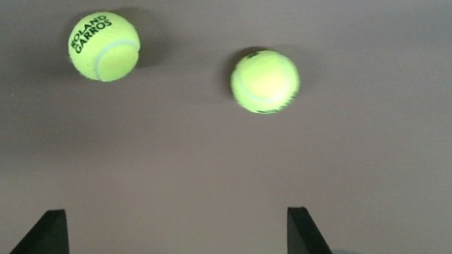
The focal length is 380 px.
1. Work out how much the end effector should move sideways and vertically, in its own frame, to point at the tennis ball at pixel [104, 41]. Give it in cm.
Left 7.6 centimetres / up 7.3 centimetres
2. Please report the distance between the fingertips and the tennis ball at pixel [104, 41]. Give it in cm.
About 21.4 centimetres
